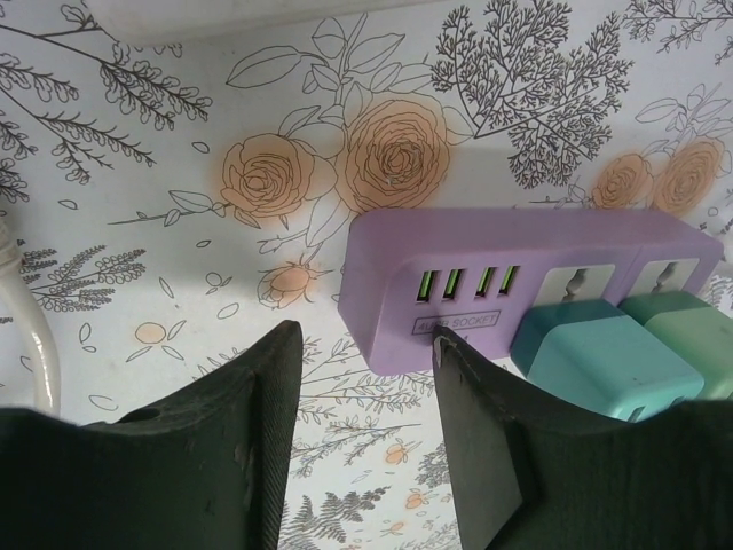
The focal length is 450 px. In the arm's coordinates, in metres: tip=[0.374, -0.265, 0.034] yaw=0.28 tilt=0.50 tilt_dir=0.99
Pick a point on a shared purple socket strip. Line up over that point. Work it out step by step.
Shared purple socket strip: pixel (515, 235)
Going straight down, the gripper lands at: (365, 332)
Error right in the picture ≈ 0.055 m
Error up in the picture ≈ 0.025 m
Picture right, in the arm's axes = (cos(yaw), sin(yaw)) = (cos(0.28), sin(0.28)) = (0.961, 0.276)
Picture up, in the arm's axes = (-sin(yaw), cos(yaw)) = (-0.276, 0.961)
Move = error right × picture right + error up × picture up = 0.055 × (0.961, 0.276) + 0.025 × (-0.276, 0.961) = (0.046, 0.039) m
Goal = tip + move = (0.374, -0.265) + (0.046, 0.039) = (0.420, -0.226) m
Length of the move = √(0.046² + 0.039²) = 0.060 m
Lined up before moving (within 0.02 m)? 0.060 ≥ 0.02, so no
